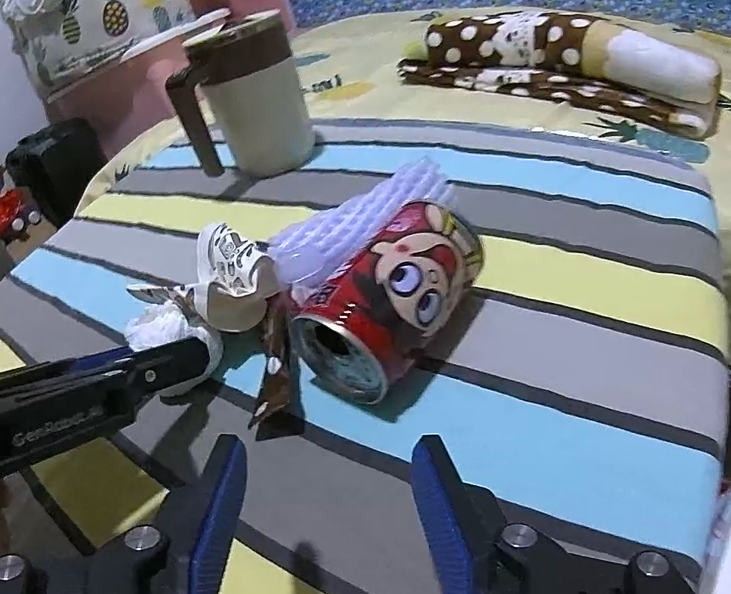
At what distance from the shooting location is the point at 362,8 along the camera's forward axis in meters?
1.268

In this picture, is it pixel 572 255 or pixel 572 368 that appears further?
pixel 572 255

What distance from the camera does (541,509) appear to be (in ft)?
0.468

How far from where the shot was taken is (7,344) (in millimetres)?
289

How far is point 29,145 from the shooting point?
968 millimetres

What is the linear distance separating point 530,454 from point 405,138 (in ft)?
0.973

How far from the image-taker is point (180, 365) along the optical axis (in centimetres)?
18.4

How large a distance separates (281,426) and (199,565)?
0.123 m

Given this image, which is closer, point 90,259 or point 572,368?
point 572,368

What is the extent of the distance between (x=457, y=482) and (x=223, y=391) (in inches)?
5.78

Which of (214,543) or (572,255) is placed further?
(572,255)

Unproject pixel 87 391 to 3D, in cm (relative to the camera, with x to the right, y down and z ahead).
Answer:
(-8.5, 2.8, 12.2)

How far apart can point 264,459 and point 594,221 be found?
0.225m

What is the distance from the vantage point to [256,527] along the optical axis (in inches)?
6.18

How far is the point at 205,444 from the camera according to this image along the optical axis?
191 millimetres

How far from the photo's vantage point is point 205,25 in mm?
1038

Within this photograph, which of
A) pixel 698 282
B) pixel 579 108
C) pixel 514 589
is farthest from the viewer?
pixel 579 108

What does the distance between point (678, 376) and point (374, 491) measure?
139mm

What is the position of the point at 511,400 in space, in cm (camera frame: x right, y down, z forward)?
(6.0, 4.1, 17.9)

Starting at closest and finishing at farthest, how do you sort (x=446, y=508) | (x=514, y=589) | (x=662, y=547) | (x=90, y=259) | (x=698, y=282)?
(x=514, y=589), (x=446, y=508), (x=662, y=547), (x=698, y=282), (x=90, y=259)

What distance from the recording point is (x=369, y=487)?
0.537 ft

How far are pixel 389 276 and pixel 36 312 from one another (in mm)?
306

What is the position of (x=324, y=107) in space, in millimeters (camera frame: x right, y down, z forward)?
(-60, -301, 696)
